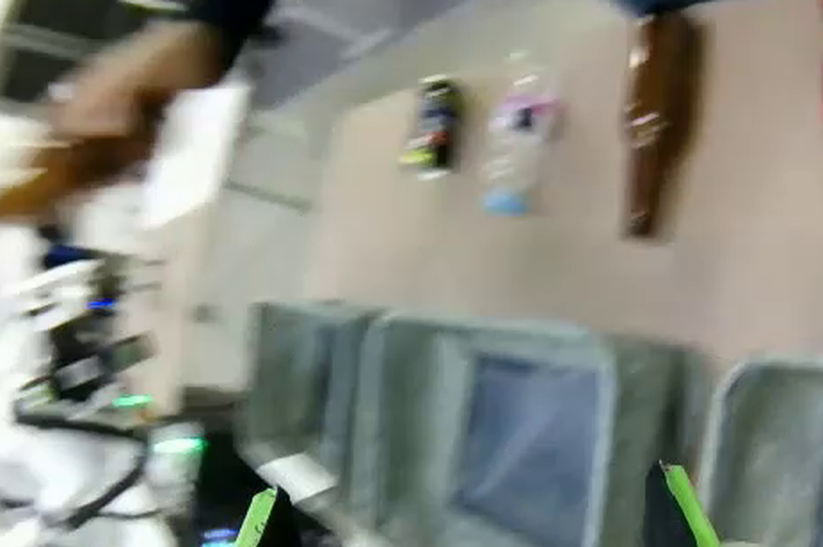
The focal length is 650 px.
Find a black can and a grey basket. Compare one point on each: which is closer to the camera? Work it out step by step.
Black can: at (432, 144), depth ≈ 73.6 cm
Grey basket: at (423, 382), depth ≈ 64.4 cm
Compare the depths: 64.4 < 73.6
Closer to the camera: grey basket
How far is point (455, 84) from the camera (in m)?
0.74
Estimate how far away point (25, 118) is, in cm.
387.4
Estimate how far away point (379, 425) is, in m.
0.62
